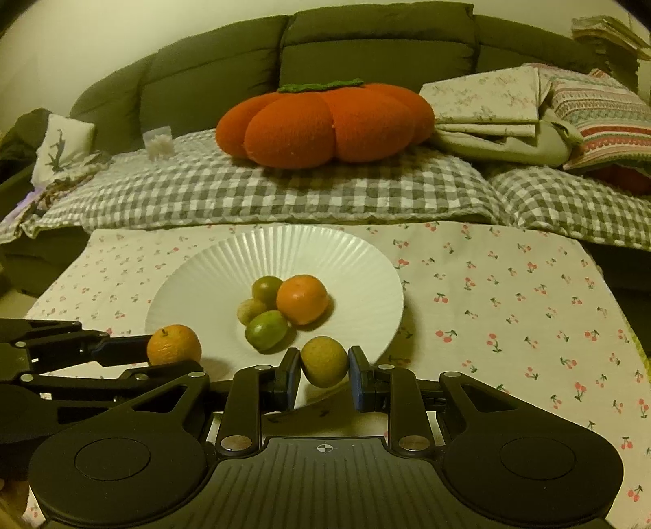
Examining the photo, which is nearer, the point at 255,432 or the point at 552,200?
the point at 255,432

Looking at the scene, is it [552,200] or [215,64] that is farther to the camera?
[215,64]

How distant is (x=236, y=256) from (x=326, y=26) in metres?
0.831

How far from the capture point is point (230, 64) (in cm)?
75.5

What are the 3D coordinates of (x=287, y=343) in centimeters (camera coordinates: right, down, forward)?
(-3.1, 5.0, 23.9)

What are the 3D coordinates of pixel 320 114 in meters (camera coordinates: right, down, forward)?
(-0.008, -0.215, 0.351)

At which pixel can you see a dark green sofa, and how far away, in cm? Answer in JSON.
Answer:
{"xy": [366, 45], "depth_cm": 66.4}

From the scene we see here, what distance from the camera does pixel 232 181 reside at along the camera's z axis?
0.417m

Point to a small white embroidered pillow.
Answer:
(65, 143)

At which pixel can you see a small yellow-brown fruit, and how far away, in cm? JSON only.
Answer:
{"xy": [324, 361], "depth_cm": 12.8}

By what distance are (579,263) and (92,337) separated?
0.459m

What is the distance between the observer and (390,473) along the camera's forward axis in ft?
0.158

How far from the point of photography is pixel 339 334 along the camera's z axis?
226 millimetres

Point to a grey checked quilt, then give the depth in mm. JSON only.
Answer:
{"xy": [285, 195], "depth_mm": 395}

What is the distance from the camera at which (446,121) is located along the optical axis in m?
0.481

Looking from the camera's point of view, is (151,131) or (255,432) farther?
(151,131)

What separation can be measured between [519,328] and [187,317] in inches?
11.47

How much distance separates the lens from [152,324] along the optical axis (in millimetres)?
216

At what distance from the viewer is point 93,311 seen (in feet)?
0.973

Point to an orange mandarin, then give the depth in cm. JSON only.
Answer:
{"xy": [302, 299], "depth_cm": 23.5}

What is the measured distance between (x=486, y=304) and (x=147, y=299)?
1.184ft

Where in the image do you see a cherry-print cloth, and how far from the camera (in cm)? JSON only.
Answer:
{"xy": [488, 293], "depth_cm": 26.7}

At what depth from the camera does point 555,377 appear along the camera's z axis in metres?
0.182
